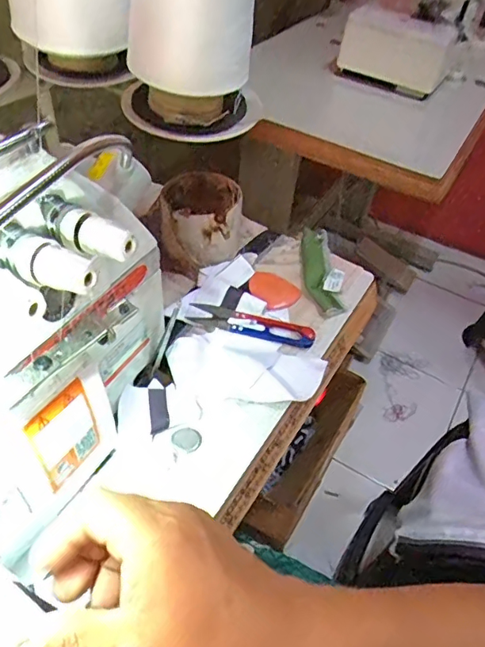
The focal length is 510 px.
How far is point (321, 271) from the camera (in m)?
0.520
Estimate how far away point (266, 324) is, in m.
0.472
